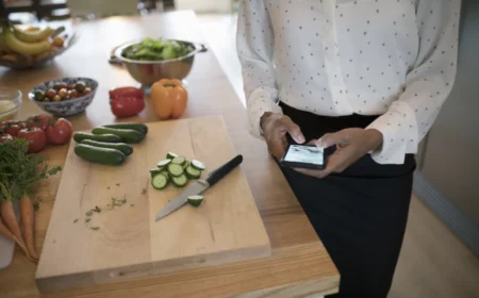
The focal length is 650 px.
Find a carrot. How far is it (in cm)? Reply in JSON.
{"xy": [28, 225], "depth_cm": 132.9}
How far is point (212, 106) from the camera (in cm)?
187.8
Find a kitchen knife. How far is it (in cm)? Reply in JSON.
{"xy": [198, 187], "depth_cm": 137.7}
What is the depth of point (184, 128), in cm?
164.4
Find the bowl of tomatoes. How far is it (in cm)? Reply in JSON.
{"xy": [64, 96], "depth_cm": 179.8}
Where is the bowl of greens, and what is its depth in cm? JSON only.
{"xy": [158, 59], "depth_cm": 195.6}
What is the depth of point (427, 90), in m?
1.380
